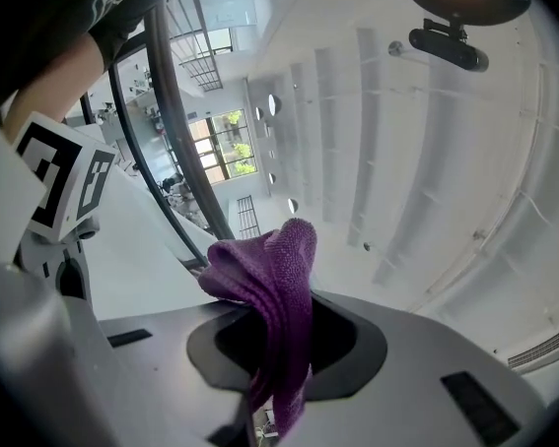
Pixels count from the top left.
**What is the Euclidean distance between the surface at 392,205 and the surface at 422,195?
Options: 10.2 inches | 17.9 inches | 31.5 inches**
31.5 inches

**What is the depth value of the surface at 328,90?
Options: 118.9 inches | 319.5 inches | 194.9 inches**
118.9 inches

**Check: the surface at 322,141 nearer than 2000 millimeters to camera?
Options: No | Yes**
No

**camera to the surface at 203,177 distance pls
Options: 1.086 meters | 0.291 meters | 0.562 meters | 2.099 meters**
0.562 meters

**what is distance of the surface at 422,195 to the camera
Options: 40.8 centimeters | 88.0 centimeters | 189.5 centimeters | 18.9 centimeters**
189.5 centimeters

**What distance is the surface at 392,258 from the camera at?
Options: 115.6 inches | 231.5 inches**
115.6 inches

